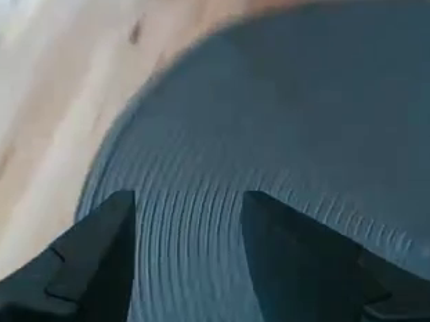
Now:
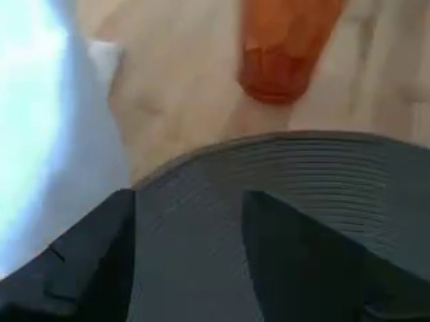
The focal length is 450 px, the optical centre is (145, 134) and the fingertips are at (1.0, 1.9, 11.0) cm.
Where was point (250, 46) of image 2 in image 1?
out of view
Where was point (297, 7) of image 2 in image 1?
out of view
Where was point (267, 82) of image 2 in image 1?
out of view
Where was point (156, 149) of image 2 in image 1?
[177, 31]
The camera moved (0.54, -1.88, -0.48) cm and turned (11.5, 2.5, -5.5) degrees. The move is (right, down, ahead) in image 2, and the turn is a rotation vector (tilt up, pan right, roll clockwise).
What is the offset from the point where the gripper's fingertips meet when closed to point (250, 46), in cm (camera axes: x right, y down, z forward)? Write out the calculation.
In image 1: out of view, so can't triangulate
Depth ≈ 33.8 cm
Right of the camera = (x - centre x) · depth / focal length = (250 - 145) · 33.8 / 450 = 7.9 cm
Down from the camera = (y - centre y) · depth / focal length = (46 - 134) · 33.8 / 450 = -6.6 cm
From the fingertips = (right, down, depth) - fingertips = (7.9, -6.6, 33.8) - (1.0, 1.9, 11.0) = (6.9, -8.5, 22.8) cm
Would the fingertips close on that exact spot? no
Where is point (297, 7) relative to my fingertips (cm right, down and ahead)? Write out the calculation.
In image 1: out of view, so can't triangulate
Depth ≈ 30.0 cm
Right of the camera = (x - centre x) · depth / focal length = (297 - 145) · 30.0 / 450 = 10.1 cm
Down from the camera = (y - centre y) · depth / focal length = (7 - 134) · 30.0 / 450 = -8.5 cm
From the fingertips = (right, down, depth) - fingertips = (10.1, -8.5, 30.0) - (1.0, 1.9, 11.0) = (9.1, -10.4, 19.0) cm
Would the fingertips close on that exact spot? no
